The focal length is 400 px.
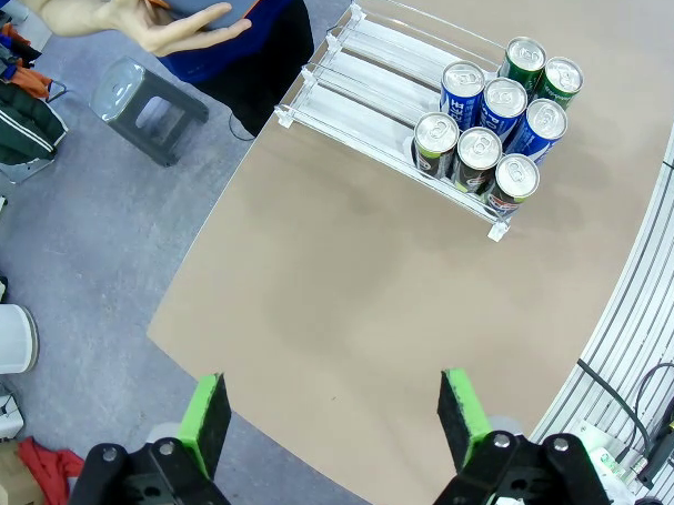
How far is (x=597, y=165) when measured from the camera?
0.504 meters

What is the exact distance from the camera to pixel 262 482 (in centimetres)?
138.6

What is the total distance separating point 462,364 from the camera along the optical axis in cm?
51.8

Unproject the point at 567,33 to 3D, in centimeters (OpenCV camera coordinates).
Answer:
(39.5, -37.4, 52.8)

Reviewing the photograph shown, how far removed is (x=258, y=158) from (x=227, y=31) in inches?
9.62

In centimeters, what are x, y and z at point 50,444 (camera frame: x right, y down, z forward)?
(-160.9, 107.8, 163.5)

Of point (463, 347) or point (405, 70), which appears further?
point (405, 70)

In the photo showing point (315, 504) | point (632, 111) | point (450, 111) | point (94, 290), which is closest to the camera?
point (450, 111)

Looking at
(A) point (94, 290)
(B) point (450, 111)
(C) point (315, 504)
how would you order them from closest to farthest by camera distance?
(B) point (450, 111) < (C) point (315, 504) < (A) point (94, 290)

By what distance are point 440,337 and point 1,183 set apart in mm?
2820

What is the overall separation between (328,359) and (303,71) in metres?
0.436

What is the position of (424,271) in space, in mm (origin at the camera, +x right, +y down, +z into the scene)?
(121, 26, 541)

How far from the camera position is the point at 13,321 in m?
1.577

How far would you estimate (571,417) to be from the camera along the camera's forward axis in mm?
585

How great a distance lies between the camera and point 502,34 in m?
0.551

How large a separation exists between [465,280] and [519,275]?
7.7 cm

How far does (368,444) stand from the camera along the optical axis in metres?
0.531

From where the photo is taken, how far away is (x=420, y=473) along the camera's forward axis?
511mm

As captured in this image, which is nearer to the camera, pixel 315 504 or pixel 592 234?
pixel 592 234

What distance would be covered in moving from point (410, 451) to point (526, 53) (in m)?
0.553

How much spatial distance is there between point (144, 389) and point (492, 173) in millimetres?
1664

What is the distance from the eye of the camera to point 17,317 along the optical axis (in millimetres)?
1610
